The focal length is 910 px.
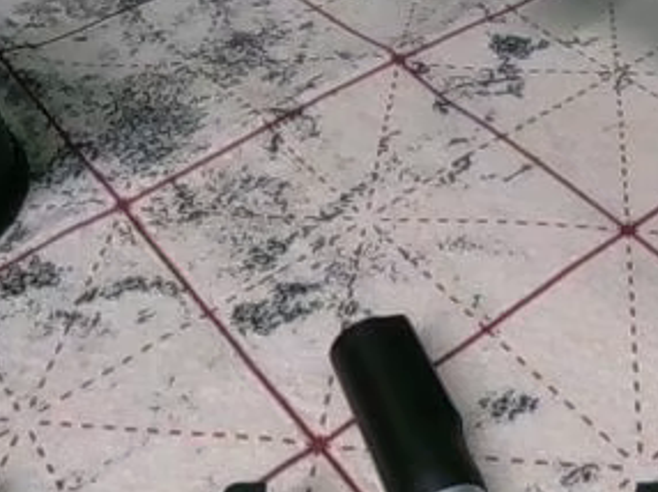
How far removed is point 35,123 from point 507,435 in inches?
7.29

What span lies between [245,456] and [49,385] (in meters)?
0.054

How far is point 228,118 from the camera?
0.288 m

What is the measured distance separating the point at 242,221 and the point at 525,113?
93 millimetres

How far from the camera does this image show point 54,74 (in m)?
0.317

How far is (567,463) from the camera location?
0.194 metres

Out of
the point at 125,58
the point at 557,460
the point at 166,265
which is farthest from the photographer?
the point at 125,58

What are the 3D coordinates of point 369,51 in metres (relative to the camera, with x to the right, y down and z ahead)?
(0.014, -0.066, 0.306)

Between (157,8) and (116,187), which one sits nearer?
(116,187)

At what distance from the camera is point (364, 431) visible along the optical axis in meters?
0.195

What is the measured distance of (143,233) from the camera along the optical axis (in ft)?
0.850

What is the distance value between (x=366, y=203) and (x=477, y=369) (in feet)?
0.211

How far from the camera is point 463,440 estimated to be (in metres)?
0.186

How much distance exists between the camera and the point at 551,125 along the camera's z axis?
0.887 feet

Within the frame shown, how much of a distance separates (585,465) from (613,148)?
0.106 metres

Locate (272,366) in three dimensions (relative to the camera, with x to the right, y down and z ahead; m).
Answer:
(-0.013, 0.029, 0.222)

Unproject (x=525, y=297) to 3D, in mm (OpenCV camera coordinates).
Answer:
(50, 13, 227)

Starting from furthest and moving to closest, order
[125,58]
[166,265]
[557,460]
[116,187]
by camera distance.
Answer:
1. [125,58]
2. [116,187]
3. [166,265]
4. [557,460]

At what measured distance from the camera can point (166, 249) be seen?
25.4cm

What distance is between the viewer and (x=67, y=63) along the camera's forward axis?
32.2 cm

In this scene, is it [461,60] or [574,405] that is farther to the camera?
[461,60]

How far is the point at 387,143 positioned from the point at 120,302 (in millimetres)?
90

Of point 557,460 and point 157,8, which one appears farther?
point 157,8
